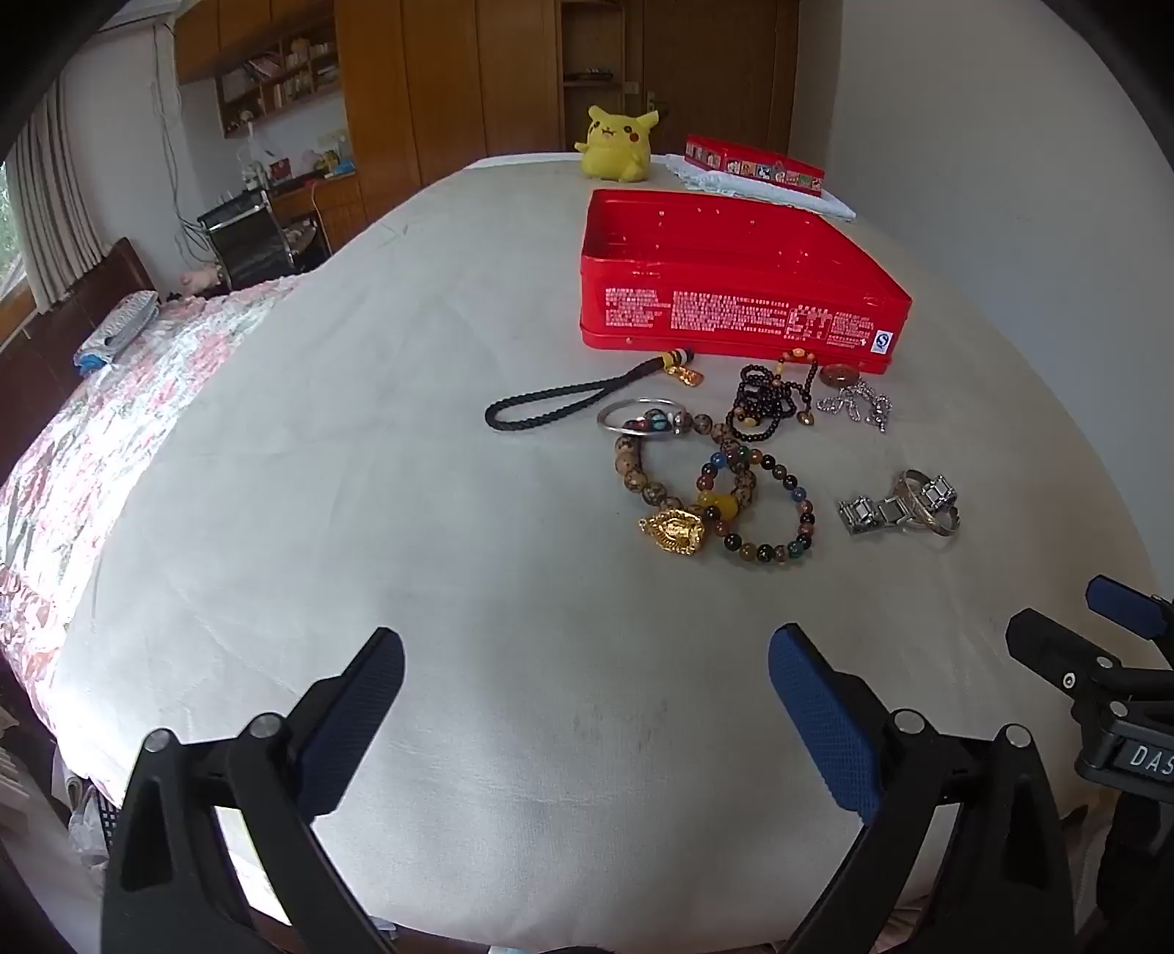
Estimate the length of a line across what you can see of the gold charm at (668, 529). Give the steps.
Physical span ≈ 2.9 cm
Endpoints: (639, 524), (703, 535)
Span in pixels = √((703 − 639)² + (535 − 524)²) = 65 px
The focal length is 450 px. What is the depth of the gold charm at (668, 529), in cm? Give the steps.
Depth = focal length × physical span ÷ span in pixels = 450 × 2.9 ÷ 65 = 20.1 cm
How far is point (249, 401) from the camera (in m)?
0.286
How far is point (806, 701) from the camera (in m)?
0.082
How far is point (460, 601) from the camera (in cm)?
18.2
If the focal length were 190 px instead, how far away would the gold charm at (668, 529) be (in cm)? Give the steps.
Depth = focal length × physical span ÷ span in pixels = 190 × 2.9 ÷ 65 = 8.5 cm
